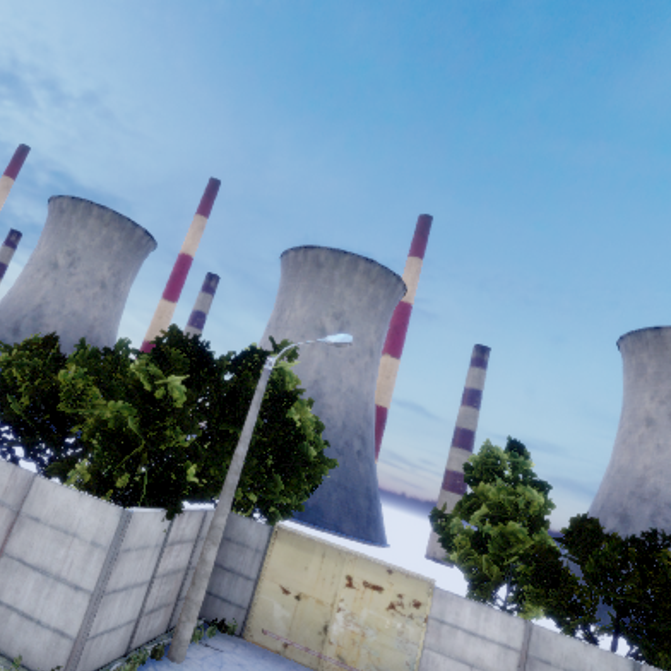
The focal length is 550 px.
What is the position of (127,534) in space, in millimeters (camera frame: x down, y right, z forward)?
(4742, -5055, 12931)

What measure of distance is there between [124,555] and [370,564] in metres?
9.75

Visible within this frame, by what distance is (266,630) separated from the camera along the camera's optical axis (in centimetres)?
1819

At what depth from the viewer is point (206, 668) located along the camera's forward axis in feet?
52.3

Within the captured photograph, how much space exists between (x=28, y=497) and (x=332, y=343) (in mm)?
9626

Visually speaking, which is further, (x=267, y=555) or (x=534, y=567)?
(x=534, y=567)

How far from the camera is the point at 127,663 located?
13.9 meters

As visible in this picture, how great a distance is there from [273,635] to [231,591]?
8.75 ft

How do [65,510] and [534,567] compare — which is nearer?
[65,510]

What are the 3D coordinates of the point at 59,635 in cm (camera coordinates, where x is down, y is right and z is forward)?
(669, -626, 1208)

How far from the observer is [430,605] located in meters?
19.7

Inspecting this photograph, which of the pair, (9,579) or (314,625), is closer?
(9,579)

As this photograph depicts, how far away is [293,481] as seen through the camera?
81.1 feet

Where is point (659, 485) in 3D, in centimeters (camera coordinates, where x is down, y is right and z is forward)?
(2033, 4385, 8473)

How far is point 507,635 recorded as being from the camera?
19.3m

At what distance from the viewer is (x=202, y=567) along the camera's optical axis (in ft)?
52.9

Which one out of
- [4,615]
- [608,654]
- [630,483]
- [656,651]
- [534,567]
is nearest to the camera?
[4,615]

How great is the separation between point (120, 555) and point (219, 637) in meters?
7.94

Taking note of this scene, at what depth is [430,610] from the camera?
772 inches

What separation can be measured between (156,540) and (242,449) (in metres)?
3.59

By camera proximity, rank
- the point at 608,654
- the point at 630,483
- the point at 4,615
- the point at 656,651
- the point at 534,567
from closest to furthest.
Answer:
the point at 4,615 < the point at 608,654 < the point at 656,651 < the point at 534,567 < the point at 630,483

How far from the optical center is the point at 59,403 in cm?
1635

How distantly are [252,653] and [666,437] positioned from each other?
8458 cm
